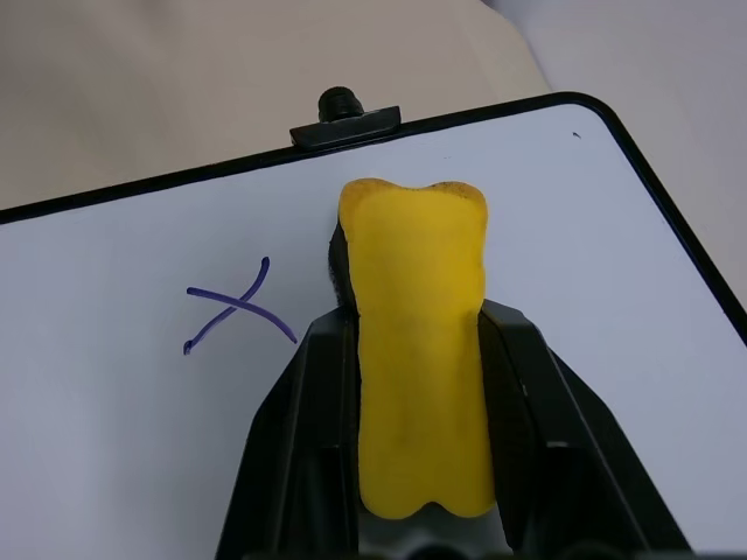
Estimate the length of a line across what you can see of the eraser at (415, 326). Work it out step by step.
Real size ≈ 6.3 cm
Opposite edges: (412, 188), (421, 506)
Apparent size = sqrt((421 - 412)^2 + (506 - 188)^2) = 318 px
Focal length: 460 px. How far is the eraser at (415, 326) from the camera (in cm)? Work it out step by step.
Depth = focal length * real size / apparent size = 460 * 6.3 / 318 = 9.1 cm
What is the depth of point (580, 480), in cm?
6.3
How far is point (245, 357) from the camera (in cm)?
10.9
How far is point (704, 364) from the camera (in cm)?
10.5
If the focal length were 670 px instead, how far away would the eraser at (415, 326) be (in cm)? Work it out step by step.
Depth = focal length * real size / apparent size = 670 * 6.3 / 318 = 13.3 cm
